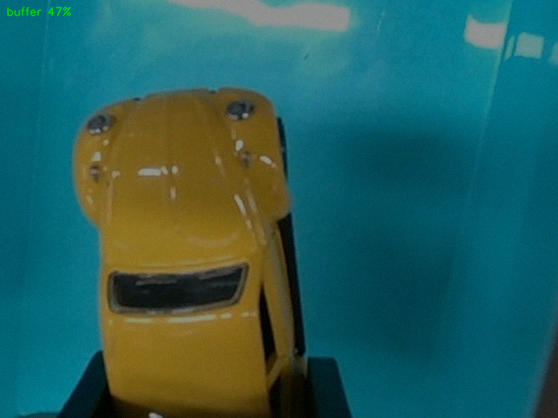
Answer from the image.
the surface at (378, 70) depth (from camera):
29.6 cm.
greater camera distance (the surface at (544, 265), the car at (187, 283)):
The surface at (544, 265).
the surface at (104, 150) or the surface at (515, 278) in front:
The surface at (104, 150).
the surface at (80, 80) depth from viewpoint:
30.7 cm.
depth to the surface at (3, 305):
31.8 cm.
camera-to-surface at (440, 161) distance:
30.4 cm.
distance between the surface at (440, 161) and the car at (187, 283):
20.6 cm.
